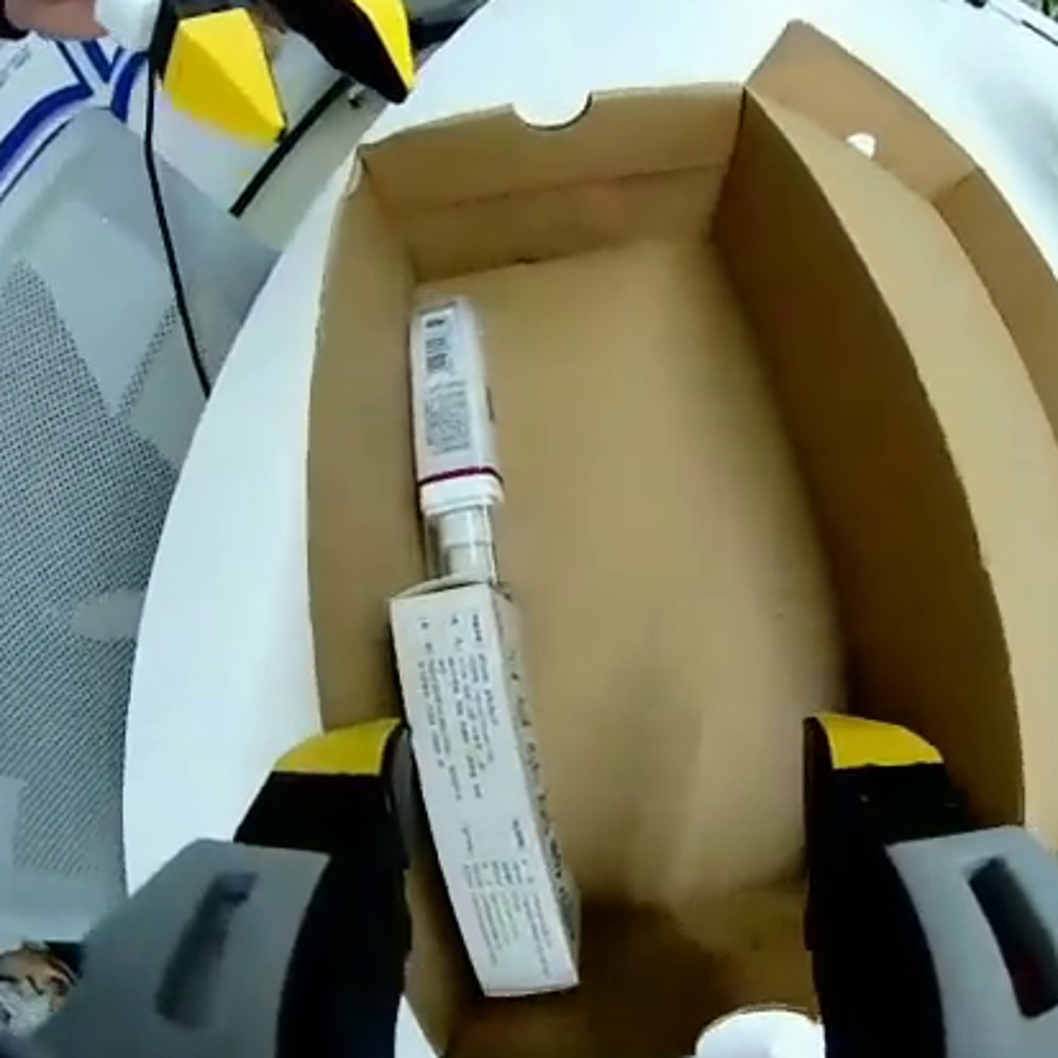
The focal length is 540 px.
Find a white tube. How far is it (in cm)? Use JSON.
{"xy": [457, 467], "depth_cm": 17.6}
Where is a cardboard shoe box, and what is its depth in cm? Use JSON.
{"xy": [797, 488], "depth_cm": 20.2}
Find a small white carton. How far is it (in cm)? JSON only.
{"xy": [457, 639], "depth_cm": 12.7}
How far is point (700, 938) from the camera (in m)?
0.15
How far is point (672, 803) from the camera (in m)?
0.17
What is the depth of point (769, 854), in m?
0.16
